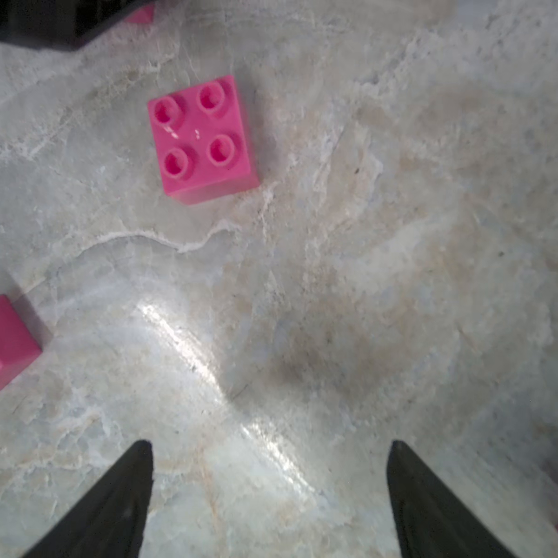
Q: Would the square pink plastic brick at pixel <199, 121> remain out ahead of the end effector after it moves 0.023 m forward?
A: yes
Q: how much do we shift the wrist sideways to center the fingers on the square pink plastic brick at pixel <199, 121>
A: 1.1 in to the left
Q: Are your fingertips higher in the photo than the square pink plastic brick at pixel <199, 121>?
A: no
